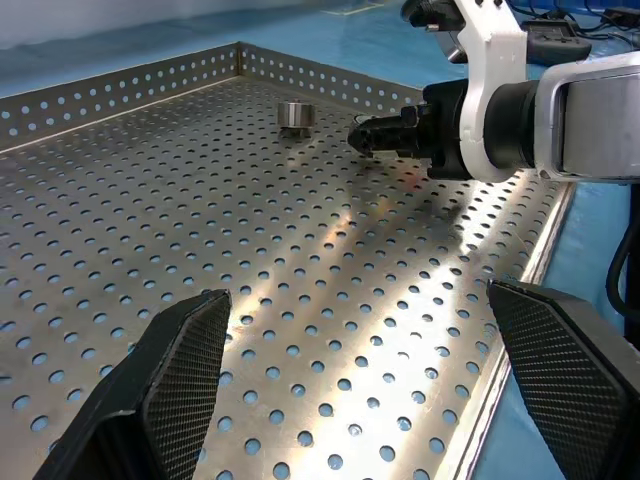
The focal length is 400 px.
Check if the point at (29,155) is closer to camera than the point at (204,93).
Answer: yep
Can you tell me whether the point at (23,51) or the point at (485,282) is closer to the camera? Answer in a sentence.
Answer: In the comparison between the point at (23,51) and the point at (485,282), the closer to the camera is the point at (485,282).
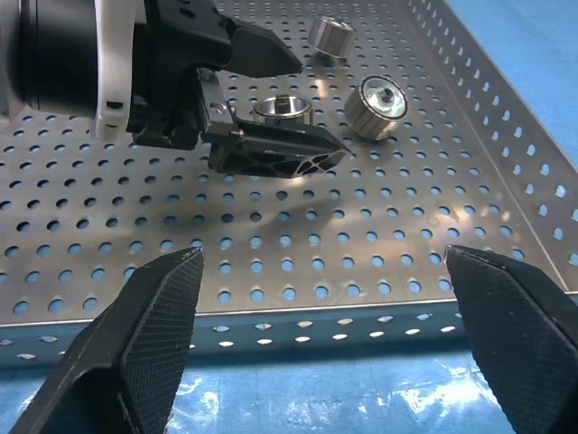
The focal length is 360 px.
Check if the point at (198,49) is closer to camera than the point at (243,200).
Answer: yep
Can you tell me whether the point at (167,211) or the point at (323,86) is closer to the camera? Answer in a sentence.
Answer: In the comparison between the point at (167,211) and the point at (323,86), the closer to the camera is the point at (167,211).
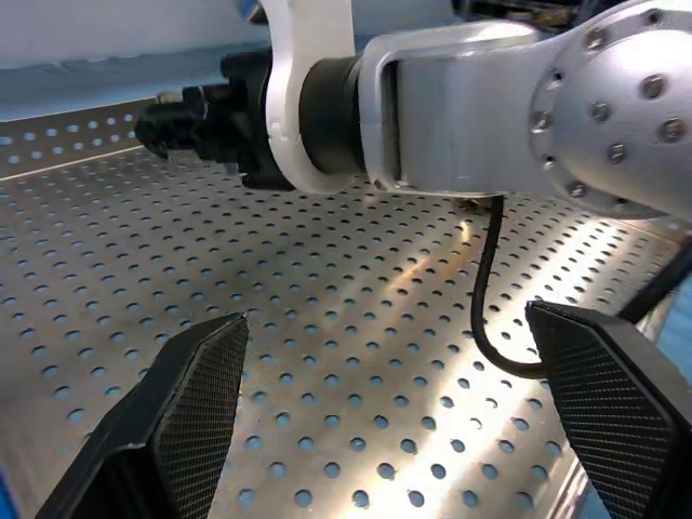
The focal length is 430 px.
Check if the point at (546,239) is closer to camera than the point at (665,411).
Answer: nope
Can you tell me whether the point at (146,169) or the point at (615,118) is closer to the camera? Answer in a sentence.
Answer: In the comparison between the point at (146,169) and the point at (615,118), the closer to the camera is the point at (615,118).
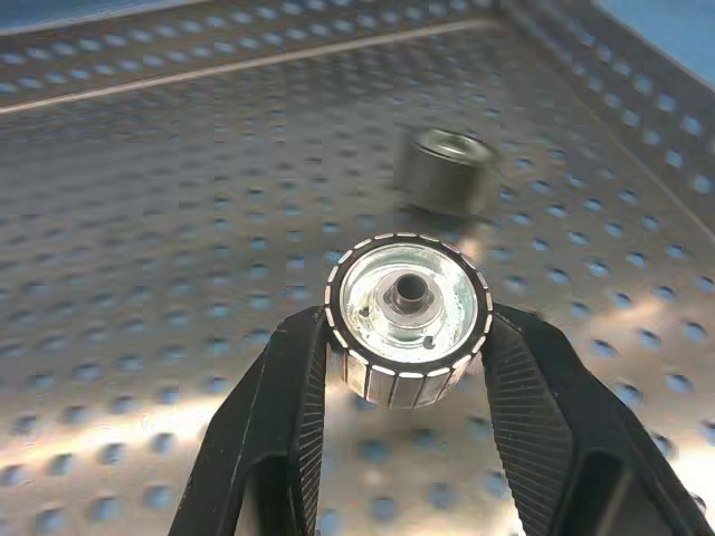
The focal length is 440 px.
Check if the point at (588,297) is closer to camera than the point at (446,496).
Answer: nope
Can you tell me whether the point at (618,135) or the point at (618,233) is closer to the camera? Answer in a sentence.
Answer: In the comparison between the point at (618,135) and the point at (618,233), the closer to the camera is the point at (618,233).
